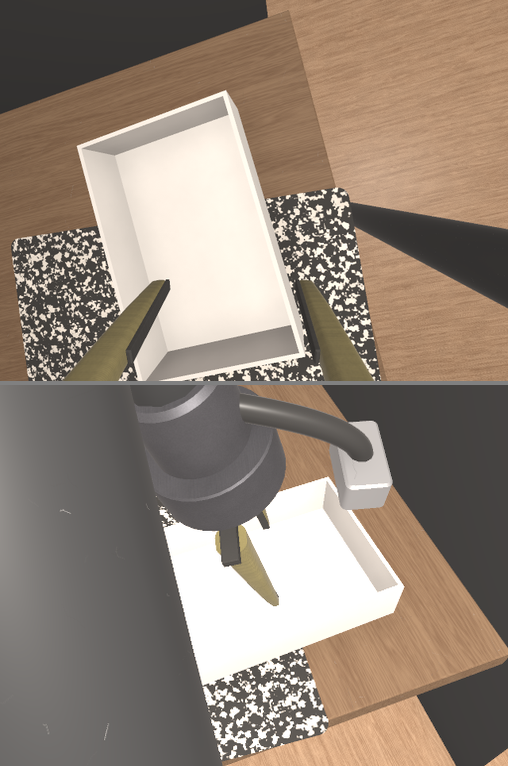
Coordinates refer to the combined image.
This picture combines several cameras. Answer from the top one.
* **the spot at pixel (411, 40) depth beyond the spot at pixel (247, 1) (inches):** 20.5
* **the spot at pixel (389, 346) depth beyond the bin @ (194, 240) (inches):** 32.6
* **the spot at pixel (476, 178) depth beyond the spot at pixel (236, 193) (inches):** 30.9
